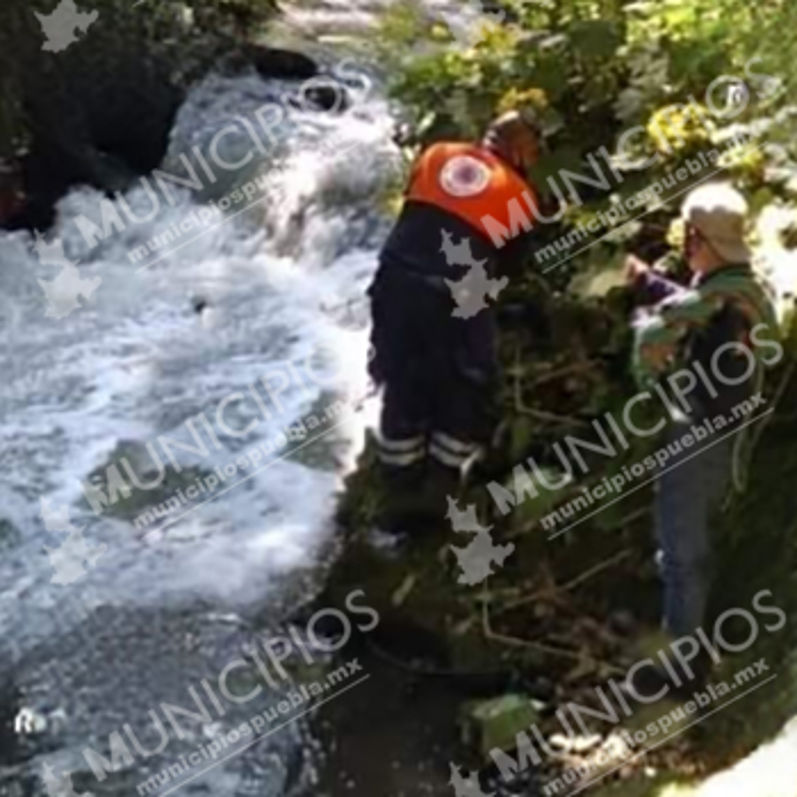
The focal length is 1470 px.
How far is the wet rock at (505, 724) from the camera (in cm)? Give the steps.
Edges: (459, 720), (538, 720)
Real span ≈ 31.3 cm
Span in pixels = 538 - 459 = 79 px
Depth = focal length * real span / span in pixels = 1470 * 31.3 / 79 = 582.4 cm
